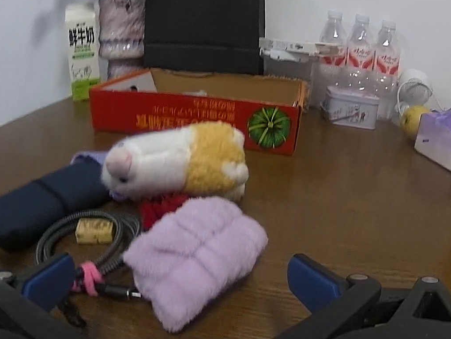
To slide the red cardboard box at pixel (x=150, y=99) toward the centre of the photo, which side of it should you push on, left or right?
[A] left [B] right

A

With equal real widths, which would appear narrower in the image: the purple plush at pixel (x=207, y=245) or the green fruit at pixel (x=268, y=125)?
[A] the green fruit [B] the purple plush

A

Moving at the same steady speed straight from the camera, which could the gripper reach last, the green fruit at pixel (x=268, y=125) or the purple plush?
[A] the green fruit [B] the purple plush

A

